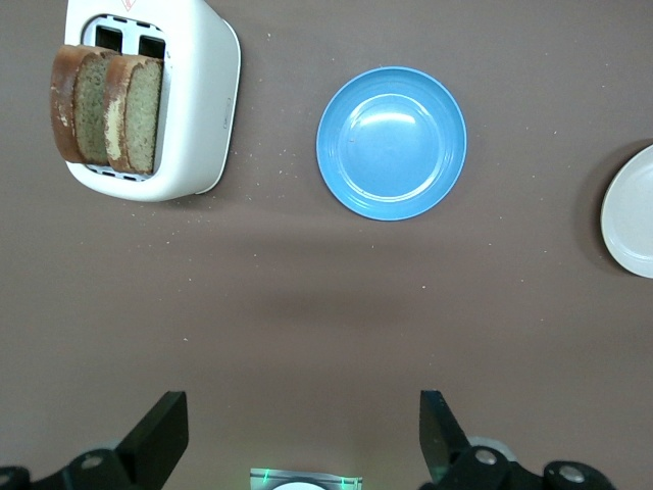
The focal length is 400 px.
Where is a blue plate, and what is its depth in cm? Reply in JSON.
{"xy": [391, 132], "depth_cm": 53.5}
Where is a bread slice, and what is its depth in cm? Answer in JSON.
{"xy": [133, 91], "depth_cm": 33.2}
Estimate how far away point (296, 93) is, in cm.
53.1
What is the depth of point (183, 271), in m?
0.595
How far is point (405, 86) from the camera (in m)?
0.515
